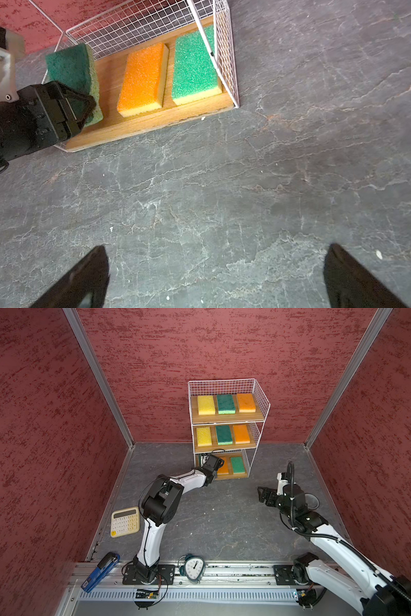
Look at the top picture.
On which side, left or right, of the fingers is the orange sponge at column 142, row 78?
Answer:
left
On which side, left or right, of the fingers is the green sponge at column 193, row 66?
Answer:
left
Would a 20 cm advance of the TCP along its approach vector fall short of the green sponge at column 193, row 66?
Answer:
Yep
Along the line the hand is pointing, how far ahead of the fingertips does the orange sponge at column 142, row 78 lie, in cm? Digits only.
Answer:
30.0
